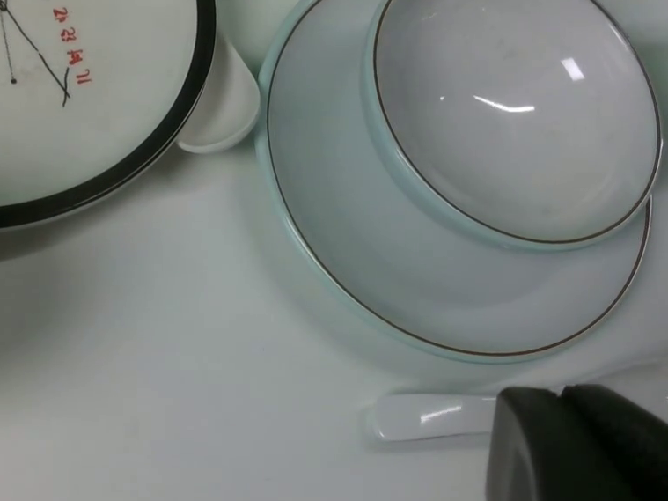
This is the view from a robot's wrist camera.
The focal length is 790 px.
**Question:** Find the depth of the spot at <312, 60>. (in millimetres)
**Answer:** Approx. 343mm.

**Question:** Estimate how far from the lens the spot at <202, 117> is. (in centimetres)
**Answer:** Approx. 30.7cm.

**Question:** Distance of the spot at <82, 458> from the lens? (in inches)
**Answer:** Approx. 10.7in.

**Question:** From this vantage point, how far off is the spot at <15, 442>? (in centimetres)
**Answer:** Approx. 26.5cm.

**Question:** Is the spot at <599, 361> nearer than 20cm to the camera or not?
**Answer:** No.

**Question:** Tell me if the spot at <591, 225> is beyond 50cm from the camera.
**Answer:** No.

